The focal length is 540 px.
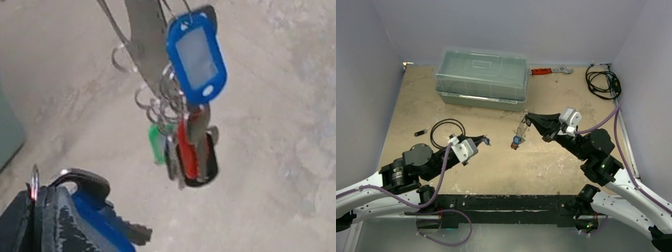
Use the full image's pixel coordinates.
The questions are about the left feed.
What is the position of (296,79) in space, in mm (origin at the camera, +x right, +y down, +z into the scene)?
(122, -46, 551)

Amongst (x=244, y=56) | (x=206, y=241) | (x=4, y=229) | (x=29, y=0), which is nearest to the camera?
(x=4, y=229)

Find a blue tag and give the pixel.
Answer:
[103, 229]

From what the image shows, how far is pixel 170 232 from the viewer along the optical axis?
0.486 m

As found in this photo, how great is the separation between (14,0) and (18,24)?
5.6cm

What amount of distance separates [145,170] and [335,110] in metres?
0.182

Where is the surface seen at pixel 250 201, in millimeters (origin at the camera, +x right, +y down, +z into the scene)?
(68, 65, 487)

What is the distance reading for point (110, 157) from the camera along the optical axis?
0.546 metres

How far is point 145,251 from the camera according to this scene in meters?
0.480

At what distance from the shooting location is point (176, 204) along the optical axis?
0.500 meters

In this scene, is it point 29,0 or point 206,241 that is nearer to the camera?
point 206,241

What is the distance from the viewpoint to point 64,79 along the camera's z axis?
62.8cm

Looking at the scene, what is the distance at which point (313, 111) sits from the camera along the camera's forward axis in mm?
525

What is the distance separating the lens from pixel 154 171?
52.5 cm

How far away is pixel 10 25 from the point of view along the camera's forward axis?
713 mm

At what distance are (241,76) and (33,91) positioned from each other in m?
0.242

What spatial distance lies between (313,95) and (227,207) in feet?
0.455
